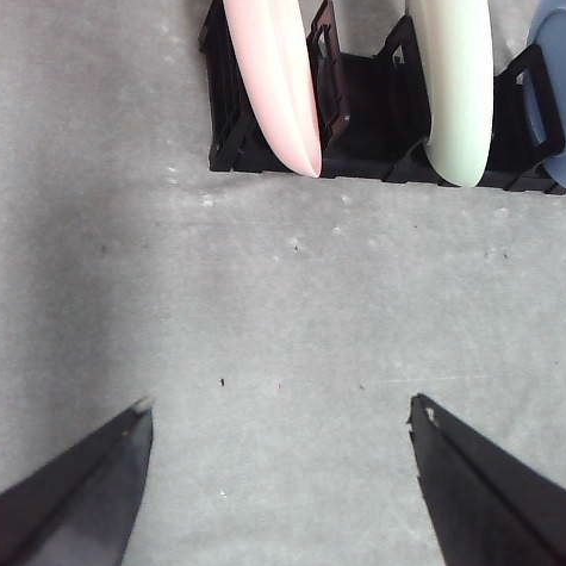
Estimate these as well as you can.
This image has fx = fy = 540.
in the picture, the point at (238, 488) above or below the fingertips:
Below.
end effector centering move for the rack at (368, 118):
Right 74 mm, up 41 mm.
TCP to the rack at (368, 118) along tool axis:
395 mm.
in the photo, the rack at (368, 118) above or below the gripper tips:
Above.
